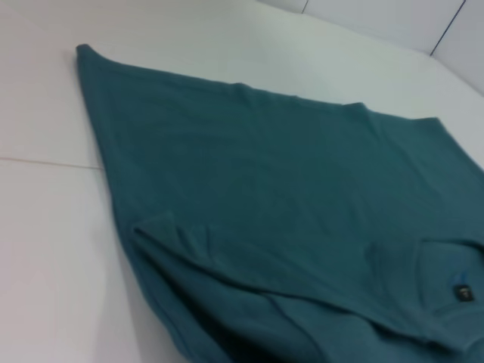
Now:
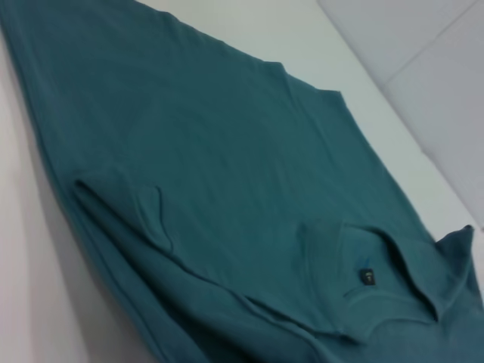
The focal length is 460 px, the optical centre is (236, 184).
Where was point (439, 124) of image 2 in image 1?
out of view
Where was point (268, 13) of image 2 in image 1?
[406, 114]
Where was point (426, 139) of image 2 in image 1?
out of view
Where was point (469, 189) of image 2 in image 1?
out of view
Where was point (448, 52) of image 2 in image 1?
out of view
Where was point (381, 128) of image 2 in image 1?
out of view
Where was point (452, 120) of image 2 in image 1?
out of view
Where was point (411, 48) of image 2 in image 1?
out of view
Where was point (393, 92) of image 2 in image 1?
out of view
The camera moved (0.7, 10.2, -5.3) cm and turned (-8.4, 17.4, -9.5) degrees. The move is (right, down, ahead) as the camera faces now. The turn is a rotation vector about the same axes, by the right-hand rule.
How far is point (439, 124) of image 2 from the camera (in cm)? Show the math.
Same point in image 1: out of view, so can't triangulate
Depth by eye ≈ 95.0 cm
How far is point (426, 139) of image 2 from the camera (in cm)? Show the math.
Same point in image 1: out of view, so can't triangulate
Depth by eye ≈ 96.5 cm
